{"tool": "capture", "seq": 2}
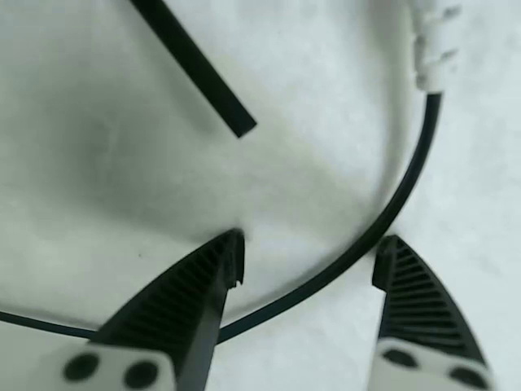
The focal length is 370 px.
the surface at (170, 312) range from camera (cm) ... 9.2
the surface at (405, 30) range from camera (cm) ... 7.6
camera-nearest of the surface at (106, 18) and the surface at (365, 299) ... surface at (106, 18)
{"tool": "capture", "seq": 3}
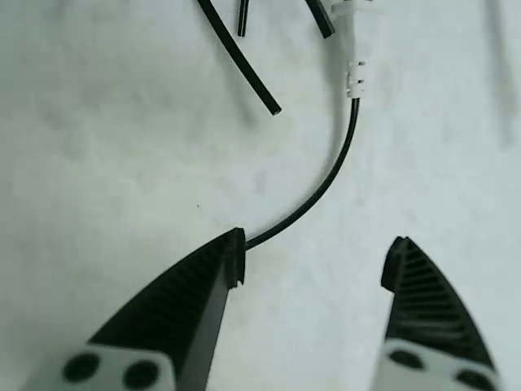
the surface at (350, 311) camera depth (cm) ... 22.6
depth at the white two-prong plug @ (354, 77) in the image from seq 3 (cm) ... 17.2
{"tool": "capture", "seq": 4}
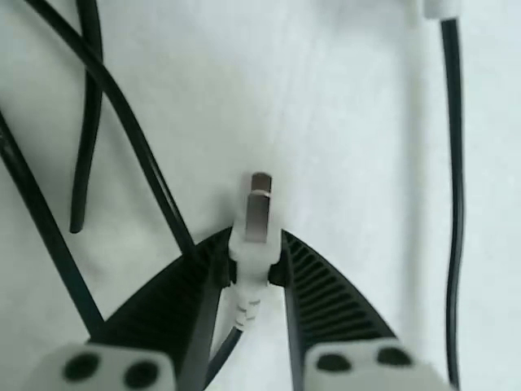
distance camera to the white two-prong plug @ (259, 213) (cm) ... 11.3
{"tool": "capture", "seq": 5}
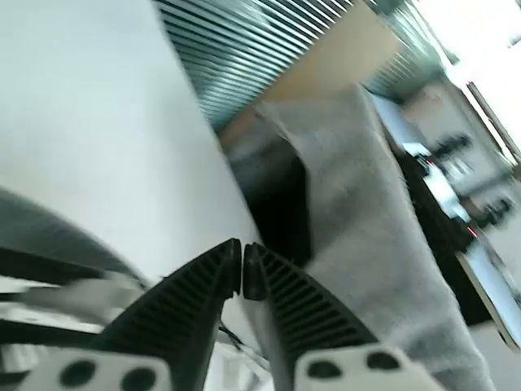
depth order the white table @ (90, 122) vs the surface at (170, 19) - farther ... surface at (170, 19)
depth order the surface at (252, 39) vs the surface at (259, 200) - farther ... surface at (252, 39)
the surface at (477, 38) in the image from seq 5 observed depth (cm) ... 193.0
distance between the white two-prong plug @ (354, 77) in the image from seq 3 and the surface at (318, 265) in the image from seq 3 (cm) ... 10.6
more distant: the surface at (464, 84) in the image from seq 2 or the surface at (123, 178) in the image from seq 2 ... surface at (123, 178) in the image from seq 2
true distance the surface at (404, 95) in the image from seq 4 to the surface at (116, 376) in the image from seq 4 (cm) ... 10.6
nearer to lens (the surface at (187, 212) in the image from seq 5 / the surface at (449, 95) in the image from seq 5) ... surface at (187, 212) in the image from seq 5
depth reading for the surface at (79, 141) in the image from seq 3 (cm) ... 19.6
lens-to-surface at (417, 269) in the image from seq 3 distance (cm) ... 10.5
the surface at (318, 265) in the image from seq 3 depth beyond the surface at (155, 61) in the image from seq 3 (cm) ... 3.4
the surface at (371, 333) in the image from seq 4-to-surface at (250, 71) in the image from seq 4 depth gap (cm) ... 2.4
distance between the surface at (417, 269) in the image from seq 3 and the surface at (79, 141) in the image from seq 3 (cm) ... 17.3
